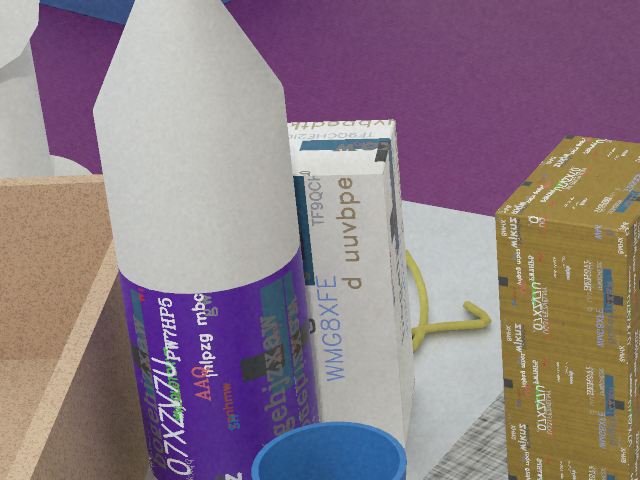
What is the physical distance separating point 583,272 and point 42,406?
0.256m

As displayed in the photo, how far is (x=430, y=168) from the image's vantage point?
2.954 meters

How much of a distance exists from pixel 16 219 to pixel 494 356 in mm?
291

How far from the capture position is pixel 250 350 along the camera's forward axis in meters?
0.812

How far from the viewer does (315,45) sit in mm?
3530

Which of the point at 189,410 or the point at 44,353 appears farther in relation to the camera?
the point at 44,353

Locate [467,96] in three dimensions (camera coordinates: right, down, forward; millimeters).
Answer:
(273, -266, 3220)

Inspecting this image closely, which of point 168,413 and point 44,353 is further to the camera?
point 44,353

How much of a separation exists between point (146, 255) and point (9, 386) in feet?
0.899

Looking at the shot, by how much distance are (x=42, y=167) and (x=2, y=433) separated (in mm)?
254

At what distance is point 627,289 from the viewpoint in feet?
2.634

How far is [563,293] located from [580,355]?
3.3 centimetres

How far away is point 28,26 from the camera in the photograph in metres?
1.103

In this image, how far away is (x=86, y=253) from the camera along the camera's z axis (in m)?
1.022

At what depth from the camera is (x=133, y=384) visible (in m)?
0.922

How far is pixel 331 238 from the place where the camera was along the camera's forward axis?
2.916 feet

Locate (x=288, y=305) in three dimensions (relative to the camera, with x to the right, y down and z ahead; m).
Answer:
(-0.015, 0.031, 0.820)

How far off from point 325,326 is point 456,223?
0.285m

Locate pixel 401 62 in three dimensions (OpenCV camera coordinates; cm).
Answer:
(15.9, -34.7, 340.3)

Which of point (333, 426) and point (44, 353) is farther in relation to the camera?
point (44, 353)

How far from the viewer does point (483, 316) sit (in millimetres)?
1053
